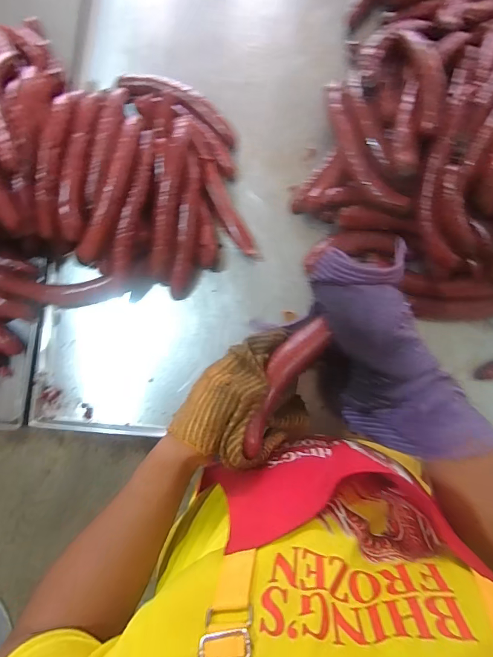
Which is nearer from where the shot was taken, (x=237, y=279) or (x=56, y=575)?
(x=56, y=575)

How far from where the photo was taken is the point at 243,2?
895 mm

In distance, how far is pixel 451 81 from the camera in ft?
2.11

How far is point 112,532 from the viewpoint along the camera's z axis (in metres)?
0.40

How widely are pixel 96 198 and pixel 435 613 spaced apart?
68.7 centimetres

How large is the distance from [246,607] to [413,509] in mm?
200

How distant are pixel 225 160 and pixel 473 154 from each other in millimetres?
423

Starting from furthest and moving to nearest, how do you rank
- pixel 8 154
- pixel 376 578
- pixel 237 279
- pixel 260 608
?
pixel 237 279
pixel 8 154
pixel 376 578
pixel 260 608

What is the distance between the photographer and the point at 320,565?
11.33 inches

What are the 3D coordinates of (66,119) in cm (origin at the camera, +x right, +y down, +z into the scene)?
(-29.8, -34.4, 62.5)

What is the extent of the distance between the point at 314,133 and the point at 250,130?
5.36 inches

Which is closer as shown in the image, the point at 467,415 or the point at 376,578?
the point at 376,578

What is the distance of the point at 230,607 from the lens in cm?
25.6

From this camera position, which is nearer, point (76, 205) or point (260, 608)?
point (260, 608)

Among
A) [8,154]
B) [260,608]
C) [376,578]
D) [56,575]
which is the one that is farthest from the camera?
[8,154]

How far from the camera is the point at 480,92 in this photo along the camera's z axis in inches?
23.48

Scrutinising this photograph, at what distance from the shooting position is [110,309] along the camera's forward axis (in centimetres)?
73.0

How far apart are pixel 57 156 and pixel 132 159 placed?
0.12 meters

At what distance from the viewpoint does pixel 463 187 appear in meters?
0.60

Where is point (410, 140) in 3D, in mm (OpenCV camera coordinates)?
(257, -295, 596)

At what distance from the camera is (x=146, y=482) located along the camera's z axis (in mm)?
428

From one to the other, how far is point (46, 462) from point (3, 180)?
1.16 meters

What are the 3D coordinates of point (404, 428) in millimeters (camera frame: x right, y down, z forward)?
(206, 131, 494)
